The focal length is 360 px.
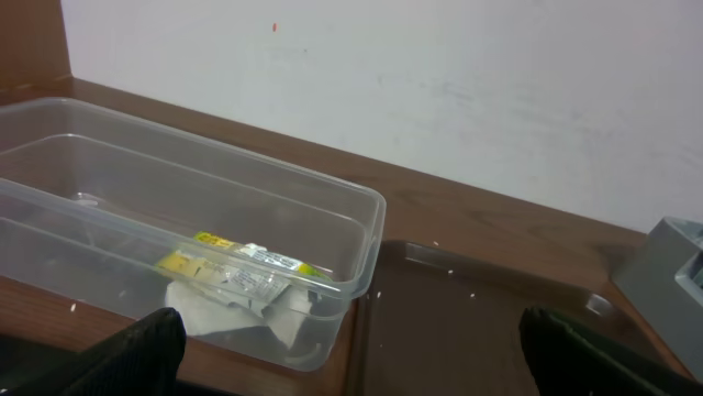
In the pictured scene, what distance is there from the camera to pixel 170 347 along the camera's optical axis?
0.088m

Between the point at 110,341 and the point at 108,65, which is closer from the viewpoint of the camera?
the point at 110,341

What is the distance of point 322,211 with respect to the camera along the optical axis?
0.323m

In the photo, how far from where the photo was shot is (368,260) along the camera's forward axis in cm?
24.1

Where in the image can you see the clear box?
[363, 235]

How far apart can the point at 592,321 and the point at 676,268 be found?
0.368ft

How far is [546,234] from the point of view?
0.538 metres

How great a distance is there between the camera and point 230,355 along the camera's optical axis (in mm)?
259

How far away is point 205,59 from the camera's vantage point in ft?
1.920

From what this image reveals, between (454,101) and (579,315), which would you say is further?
(454,101)

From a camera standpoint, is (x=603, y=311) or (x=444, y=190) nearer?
(x=603, y=311)

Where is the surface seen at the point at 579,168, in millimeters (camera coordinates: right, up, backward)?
(375, 49, -590)

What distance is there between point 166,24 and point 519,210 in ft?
2.120

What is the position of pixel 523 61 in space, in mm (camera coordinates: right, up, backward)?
(251, 203, -525)

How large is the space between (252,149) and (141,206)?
21.6 cm

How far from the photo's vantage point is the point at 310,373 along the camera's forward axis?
261 millimetres

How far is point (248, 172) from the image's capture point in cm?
32.4

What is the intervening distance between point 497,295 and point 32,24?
2.470 ft
